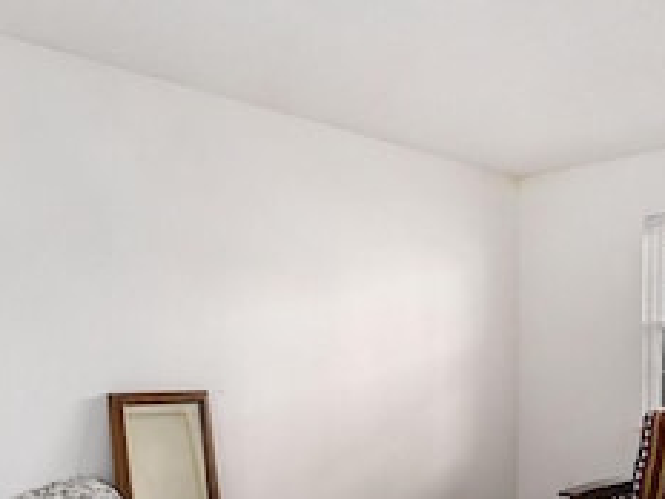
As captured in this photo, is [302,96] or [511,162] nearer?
[302,96]

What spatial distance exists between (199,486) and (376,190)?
80.6 inches

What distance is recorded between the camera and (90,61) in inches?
136

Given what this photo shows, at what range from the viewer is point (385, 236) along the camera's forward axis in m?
4.63

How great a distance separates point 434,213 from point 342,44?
182 centimetres

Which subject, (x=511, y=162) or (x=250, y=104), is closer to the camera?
(x=250, y=104)

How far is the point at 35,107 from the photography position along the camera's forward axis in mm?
3243

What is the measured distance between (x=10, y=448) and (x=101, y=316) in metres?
0.69

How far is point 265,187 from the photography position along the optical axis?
4.06 metres

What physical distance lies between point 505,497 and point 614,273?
1.64m

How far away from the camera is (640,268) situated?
4.94 meters

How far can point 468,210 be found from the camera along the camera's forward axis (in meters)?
5.20

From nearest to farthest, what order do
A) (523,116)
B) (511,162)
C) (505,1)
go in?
(505,1)
(523,116)
(511,162)

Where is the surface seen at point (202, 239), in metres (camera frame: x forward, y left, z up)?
(3.75, 0.64, 0.03)

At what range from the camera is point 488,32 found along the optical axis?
10.8ft

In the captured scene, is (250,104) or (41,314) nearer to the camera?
(41,314)

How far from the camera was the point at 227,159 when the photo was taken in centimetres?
392

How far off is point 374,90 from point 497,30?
0.77 meters

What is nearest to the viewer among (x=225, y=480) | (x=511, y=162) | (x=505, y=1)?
(x=505, y=1)

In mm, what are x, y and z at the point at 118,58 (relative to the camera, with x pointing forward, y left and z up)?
(3439, 939, 804)

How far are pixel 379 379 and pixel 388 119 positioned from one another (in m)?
1.45

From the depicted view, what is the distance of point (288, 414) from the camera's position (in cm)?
397

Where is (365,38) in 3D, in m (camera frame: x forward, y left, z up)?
(3.30, -0.11, 0.82)
